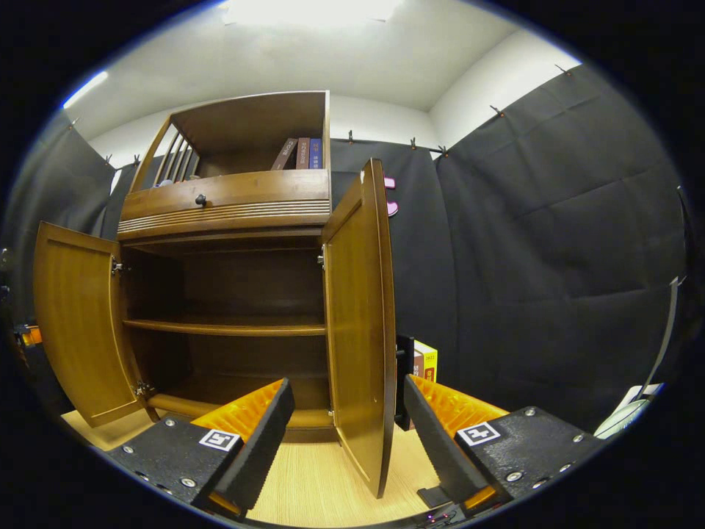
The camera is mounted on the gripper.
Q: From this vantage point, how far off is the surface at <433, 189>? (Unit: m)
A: 1.191 meters.
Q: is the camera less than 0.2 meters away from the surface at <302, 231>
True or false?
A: False.
